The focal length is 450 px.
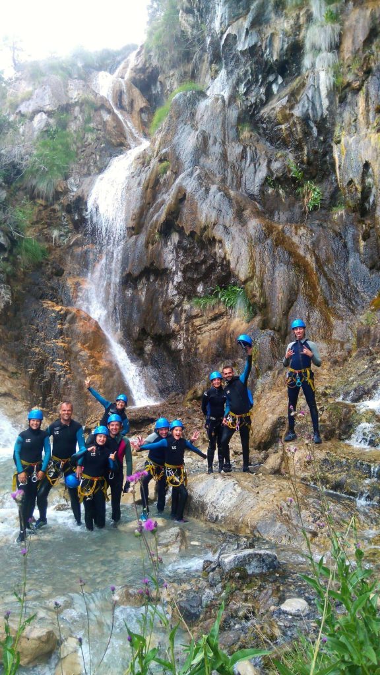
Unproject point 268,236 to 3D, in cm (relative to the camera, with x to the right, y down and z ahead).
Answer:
(212, -273, 1224)

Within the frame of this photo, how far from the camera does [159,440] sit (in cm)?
690

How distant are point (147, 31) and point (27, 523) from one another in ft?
95.1

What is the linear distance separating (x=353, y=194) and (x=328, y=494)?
8.80 meters

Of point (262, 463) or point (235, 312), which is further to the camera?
point (235, 312)

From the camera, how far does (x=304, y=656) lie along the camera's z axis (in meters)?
2.41

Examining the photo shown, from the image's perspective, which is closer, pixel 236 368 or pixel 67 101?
pixel 236 368

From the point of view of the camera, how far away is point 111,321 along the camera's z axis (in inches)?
611

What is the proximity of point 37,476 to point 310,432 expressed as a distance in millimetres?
4716

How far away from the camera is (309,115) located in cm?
1444

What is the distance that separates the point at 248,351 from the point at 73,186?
16361mm

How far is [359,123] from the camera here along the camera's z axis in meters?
12.9

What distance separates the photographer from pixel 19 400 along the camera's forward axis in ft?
42.2

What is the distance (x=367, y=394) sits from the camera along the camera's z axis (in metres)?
8.64

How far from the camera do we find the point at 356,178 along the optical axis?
1205 centimetres

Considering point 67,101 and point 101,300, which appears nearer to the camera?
point 101,300

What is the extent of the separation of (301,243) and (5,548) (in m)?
9.84

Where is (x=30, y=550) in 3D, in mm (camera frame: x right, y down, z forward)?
(-2058, 2748, 5871)

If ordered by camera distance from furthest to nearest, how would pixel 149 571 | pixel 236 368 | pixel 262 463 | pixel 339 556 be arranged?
pixel 236 368 → pixel 262 463 → pixel 149 571 → pixel 339 556

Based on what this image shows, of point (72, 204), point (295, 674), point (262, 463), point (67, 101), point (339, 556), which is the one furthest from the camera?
point (67, 101)

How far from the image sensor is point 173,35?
2367 cm

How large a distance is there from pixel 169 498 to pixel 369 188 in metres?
9.29

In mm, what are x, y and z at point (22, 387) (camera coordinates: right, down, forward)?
(-4901, 1454, 13266)
